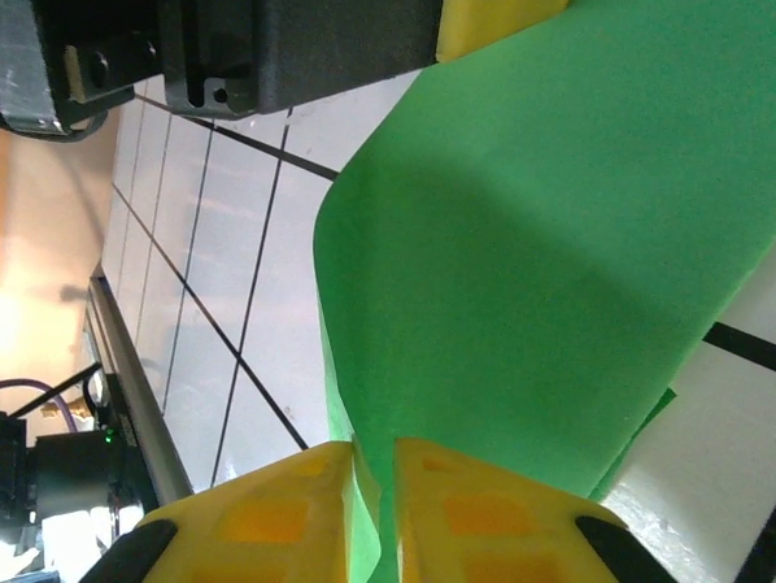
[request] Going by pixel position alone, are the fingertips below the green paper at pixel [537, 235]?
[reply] yes
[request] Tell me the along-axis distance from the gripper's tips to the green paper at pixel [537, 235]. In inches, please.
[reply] 1.7
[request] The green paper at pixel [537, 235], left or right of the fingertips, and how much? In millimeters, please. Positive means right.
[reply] 39
